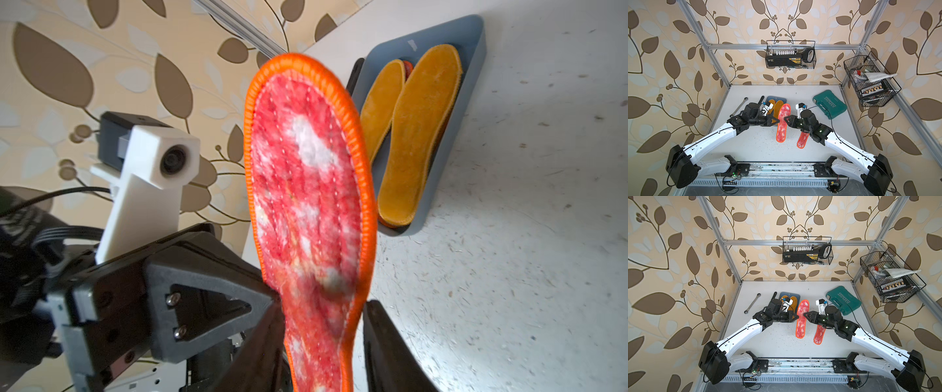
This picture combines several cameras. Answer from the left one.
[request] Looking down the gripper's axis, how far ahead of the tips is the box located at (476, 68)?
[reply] Close to 23.9 centimetres.
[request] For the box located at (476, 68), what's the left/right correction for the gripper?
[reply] That's 18.8 centimetres right.
